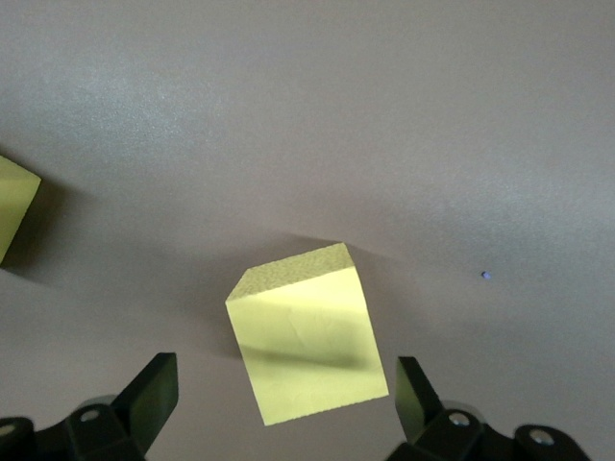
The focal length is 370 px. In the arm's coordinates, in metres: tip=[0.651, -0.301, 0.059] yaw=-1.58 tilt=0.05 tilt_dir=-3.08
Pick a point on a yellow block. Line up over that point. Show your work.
Yellow block: at (298, 309)
Where the gripper would land: (287, 371)
Gap right in the picture ≈ 0.006 m
Gap up in the picture ≈ 0.029 m
Picture right, in the arm's axes = (cos(yaw), sin(yaw)) = (cos(-1.58), sin(-1.58)) = (-0.009, -1.000)
Picture up, in the arm's axes = (-sin(yaw), cos(yaw)) = (1.000, -0.009)
Move = gap right · picture right + gap up · picture up = 0.006 · (-0.009, -1.000) + 0.029 · (1.000, -0.009) = (0.029, -0.006) m
New position = tip + move = (0.651, -0.301) + (0.029, -0.006) = (0.680, -0.307) m
Distance to move = √(0.029² + (-0.006)²) = 0.030 m
Lined up before moving (within 0.02 m)? 0.030 ≥ 0.02, so no
